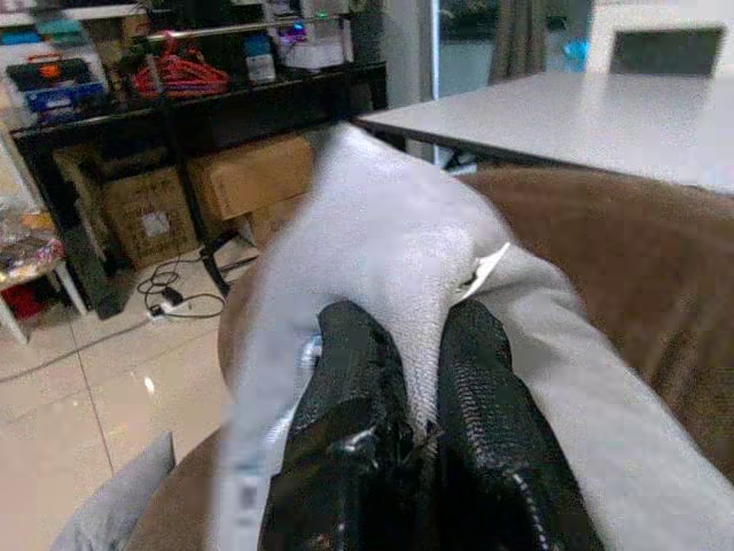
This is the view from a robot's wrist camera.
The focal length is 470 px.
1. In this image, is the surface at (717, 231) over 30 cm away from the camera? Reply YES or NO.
YES
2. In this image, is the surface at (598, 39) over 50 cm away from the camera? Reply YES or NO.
YES
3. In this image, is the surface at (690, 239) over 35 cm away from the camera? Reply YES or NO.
YES
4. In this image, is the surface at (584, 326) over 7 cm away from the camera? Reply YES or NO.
YES
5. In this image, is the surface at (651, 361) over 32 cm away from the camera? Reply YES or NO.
YES
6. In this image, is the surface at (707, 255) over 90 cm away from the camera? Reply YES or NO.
NO
